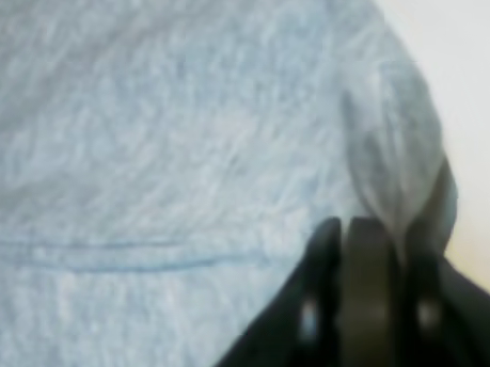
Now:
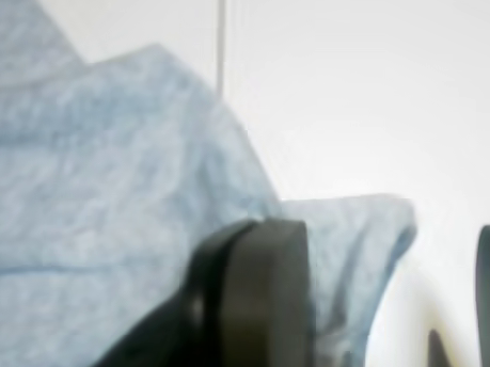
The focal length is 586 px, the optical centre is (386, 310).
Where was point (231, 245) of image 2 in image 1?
on the gripper
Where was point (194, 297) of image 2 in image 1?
on the gripper
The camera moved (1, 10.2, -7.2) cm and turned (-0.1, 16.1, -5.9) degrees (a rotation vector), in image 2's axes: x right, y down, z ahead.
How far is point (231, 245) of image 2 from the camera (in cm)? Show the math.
Same point in image 1: it moves with the camera, so can't triangulate
Estimated depth ≈ 9.4 cm
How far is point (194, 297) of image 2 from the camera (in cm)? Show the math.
Same point in image 1: it moves with the camera, so can't triangulate
Estimated depth ≈ 8.7 cm
